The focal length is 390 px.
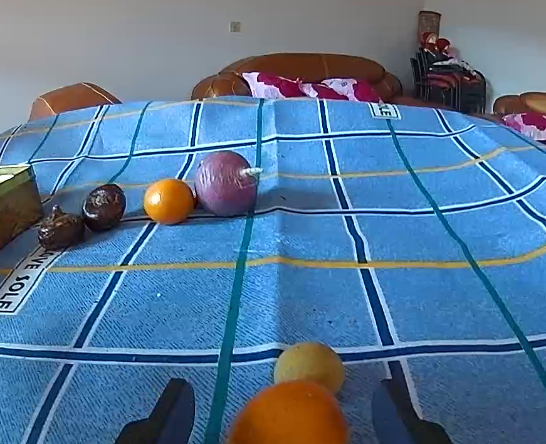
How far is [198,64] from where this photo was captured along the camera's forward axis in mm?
2726

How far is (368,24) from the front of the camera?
3.457m

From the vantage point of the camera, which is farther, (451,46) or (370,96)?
(451,46)

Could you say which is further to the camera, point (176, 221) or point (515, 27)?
point (515, 27)

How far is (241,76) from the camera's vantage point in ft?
8.595

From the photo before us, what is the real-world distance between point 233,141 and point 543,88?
398.0cm

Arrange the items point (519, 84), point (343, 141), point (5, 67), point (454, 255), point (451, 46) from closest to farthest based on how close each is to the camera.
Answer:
point (454, 255) < point (343, 141) < point (5, 67) < point (519, 84) < point (451, 46)

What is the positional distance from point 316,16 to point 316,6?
0.099 metres

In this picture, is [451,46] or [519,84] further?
[451,46]

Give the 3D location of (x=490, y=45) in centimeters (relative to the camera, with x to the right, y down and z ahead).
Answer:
(225.3, -198.7, 333.3)

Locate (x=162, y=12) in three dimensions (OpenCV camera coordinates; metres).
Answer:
(-0.785, -1.541, 2.408)

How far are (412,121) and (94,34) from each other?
2.519m

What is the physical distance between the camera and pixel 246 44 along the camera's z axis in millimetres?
2874

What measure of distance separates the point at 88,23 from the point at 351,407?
2776 mm

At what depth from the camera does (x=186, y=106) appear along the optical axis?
0.470 metres

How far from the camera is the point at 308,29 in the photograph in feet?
10.253

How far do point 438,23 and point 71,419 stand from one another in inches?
188.48

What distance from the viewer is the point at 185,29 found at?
2.557 m

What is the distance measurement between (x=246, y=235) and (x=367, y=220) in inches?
3.70

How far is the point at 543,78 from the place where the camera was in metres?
2.982

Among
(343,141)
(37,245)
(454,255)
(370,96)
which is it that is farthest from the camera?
(370,96)

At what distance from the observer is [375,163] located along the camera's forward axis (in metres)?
0.388

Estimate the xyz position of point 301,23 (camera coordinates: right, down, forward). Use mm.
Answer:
(238, -1760, 3067)
